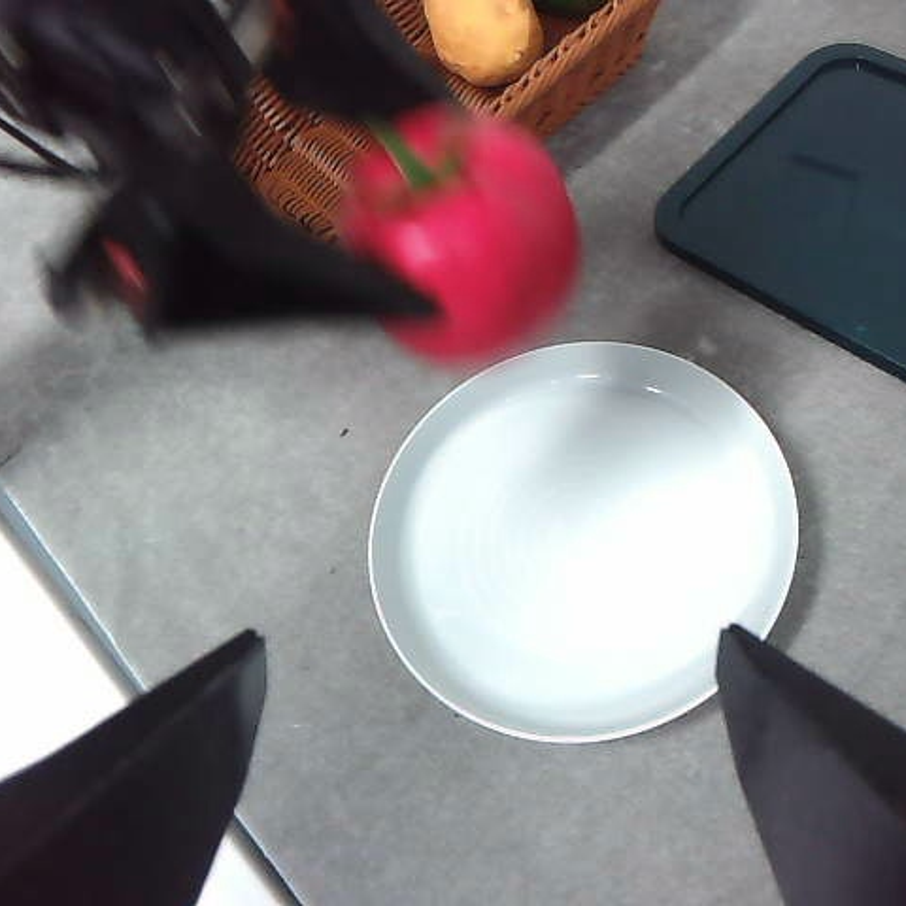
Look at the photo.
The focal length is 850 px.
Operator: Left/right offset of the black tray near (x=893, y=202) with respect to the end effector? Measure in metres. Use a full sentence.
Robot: The sideways correction needed to align the end effector with the black tray near (x=893, y=202) is 0.20 metres right.
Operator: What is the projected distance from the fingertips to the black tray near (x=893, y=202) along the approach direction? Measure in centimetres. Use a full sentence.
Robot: The approach depth from the fingertips to the black tray near (x=893, y=202) is about 33 centimetres.
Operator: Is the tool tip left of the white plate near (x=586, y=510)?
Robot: yes
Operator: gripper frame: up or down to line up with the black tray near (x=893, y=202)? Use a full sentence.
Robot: In the gripper's frame, pointing straight at the black tray near (x=893, y=202) requires the gripper to move up.
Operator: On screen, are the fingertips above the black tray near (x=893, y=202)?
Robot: No.
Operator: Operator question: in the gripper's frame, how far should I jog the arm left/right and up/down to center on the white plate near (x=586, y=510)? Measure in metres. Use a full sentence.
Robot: Aligning the claw with the white plate near (x=586, y=510) in the gripper's frame takes 0.04 metres right and 0.09 metres down.
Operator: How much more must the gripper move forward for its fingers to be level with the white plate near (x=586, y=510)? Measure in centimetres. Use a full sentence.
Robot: Along the tool axis, the white plate near (x=586, y=510) sits beyond the tool tip by 24 centimetres.
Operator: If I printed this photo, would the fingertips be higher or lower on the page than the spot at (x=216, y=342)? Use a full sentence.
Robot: The fingertips are lower in the photo.
